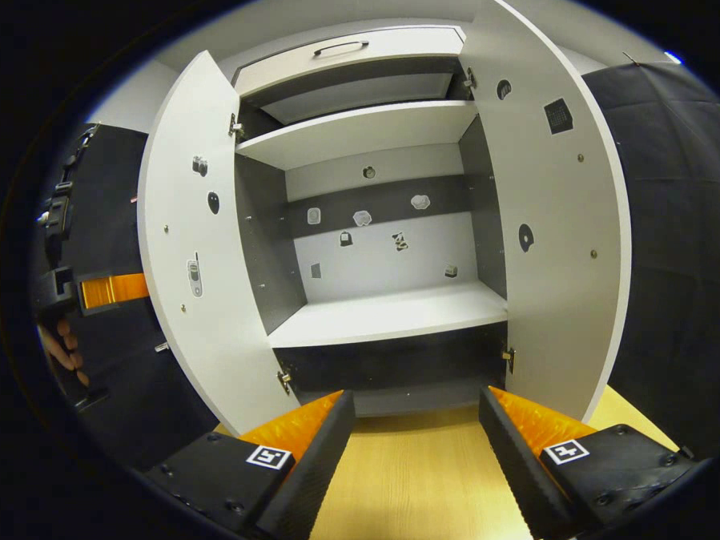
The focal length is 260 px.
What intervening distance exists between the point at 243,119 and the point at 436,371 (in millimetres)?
821

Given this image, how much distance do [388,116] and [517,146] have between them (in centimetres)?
28.4

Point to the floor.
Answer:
[419, 481]

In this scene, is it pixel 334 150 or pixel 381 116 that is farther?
pixel 334 150

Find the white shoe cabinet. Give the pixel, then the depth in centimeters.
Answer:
[379, 129], 48.8 centimeters

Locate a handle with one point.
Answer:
[343,47]

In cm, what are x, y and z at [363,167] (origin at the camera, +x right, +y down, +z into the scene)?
(-0.3, -31.5, 64.6)

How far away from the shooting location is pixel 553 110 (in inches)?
5.71

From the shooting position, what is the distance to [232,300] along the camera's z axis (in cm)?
40.4

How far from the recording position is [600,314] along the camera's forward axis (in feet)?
0.472

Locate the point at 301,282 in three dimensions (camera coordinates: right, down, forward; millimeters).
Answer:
(-168, 39, 719)

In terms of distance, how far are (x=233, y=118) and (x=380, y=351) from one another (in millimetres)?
772

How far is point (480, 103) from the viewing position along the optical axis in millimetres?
311

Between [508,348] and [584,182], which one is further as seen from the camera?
[508,348]

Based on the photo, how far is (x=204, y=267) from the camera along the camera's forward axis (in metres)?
0.346

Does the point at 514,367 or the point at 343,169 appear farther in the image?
the point at 343,169

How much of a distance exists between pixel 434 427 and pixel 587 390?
427 mm

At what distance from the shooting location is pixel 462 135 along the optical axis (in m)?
0.532

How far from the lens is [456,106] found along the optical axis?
376 millimetres

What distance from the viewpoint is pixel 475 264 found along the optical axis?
64.2 cm
